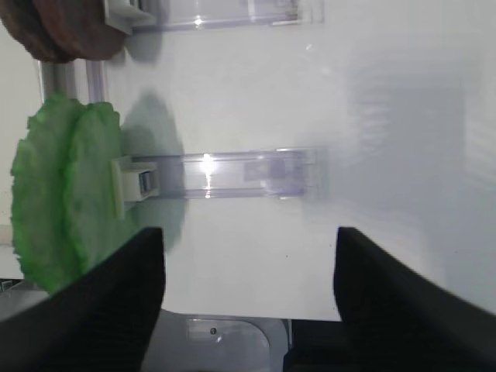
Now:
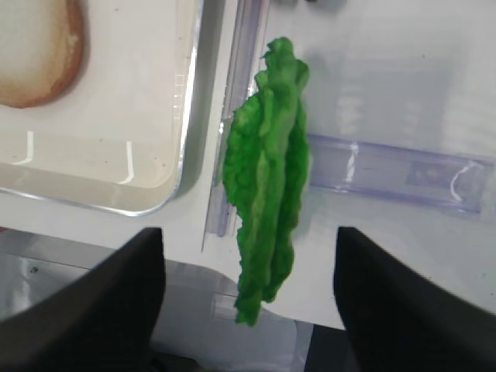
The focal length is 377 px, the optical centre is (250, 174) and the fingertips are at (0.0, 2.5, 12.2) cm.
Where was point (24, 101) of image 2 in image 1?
out of view
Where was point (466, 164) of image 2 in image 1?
[284, 156]
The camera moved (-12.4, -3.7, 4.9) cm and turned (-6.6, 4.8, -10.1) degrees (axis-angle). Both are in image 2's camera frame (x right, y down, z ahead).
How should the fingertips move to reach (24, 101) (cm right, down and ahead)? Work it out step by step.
In image 1: out of view, so can't triangulate
Depth ≈ 23.3 cm
Right of the camera ≈ -13.8 cm
Down from the camera ≈ -4.5 cm
Offset = (right, down, depth) - fingertips = (-13.8, -4.5, 23.3) - (0.0, 2.5, 12.2) = (-13.8, -7.0, 11.1) cm
Between the fingers? no
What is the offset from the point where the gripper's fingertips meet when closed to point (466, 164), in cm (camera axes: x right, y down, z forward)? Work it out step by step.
In image 1: (284, 156)
Lens distortion: small
Corrected for the turn = (284, 156) rotated by (6.6, -4.8, 10.1) degrees = (259, 116)
Disparity in x = 259 - 466 = -207 px
Pixels from centre = 259 - 250 = 9 px
Depth = (focal length * move right - pixels from centre * move ahead) / disparity = (377 * (-12.4) - 9 * 4.9) / (-207) = (-4674.8 - 44.1) / (-207) = -4718.9 / (-207) = 22.8 cm
Right of the camera ≈ 12.9 cm
Down from the camera ≈ -0.6 cm
Offset = (right, down, depth) - fingertips = (12.9, -0.6, 22.8) - (0.0, 2.5, 12.2) = (12.9, -3.1, 10.6) cm
Between the fingers? no
